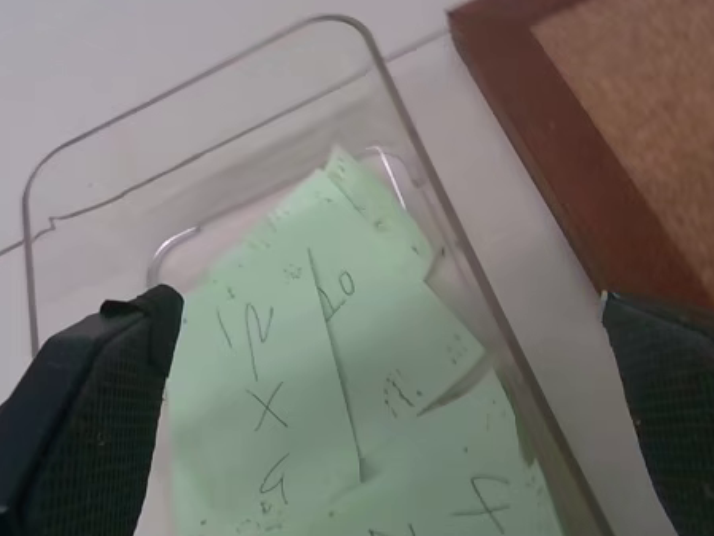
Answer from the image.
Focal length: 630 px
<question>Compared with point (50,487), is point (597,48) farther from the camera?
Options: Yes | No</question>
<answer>Yes</answer>
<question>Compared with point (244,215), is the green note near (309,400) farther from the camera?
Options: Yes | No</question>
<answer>No</answer>
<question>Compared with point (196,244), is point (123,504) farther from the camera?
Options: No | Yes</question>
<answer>No</answer>
